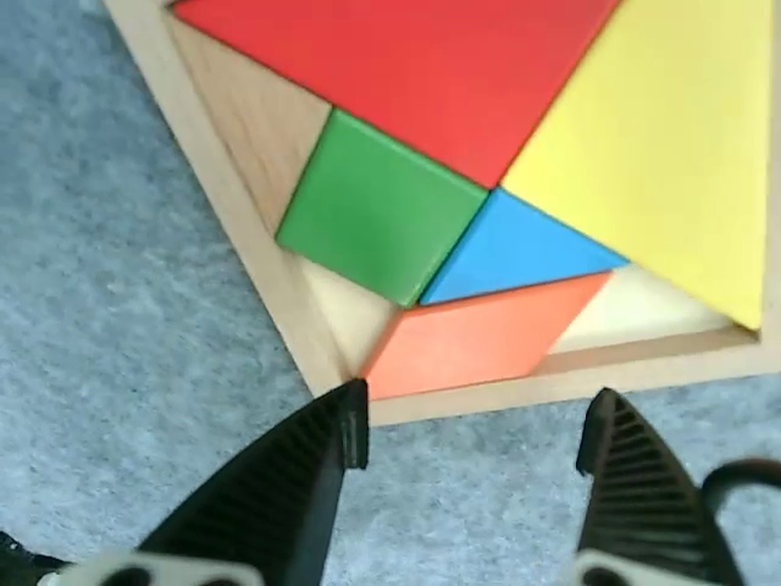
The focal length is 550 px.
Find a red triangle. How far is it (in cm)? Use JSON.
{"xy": [416, 60], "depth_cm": 10.4}
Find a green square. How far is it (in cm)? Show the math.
Location: (377, 220)
Edge pixels: (302, 173), (448, 254)
Size in the image = √((448 − 302)² + (254 − 173)²) = 167 px
Physical size ≈ 3.6 cm
Depth = focal length × physical size / size in the image = 550 × 3.6 / 167 = 11.9 cm
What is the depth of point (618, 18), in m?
0.10
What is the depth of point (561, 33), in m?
0.10
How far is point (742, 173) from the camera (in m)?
0.11
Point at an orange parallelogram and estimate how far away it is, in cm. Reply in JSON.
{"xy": [470, 343], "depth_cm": 13.7}
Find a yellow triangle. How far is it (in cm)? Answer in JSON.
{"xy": [660, 148], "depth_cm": 10.8}
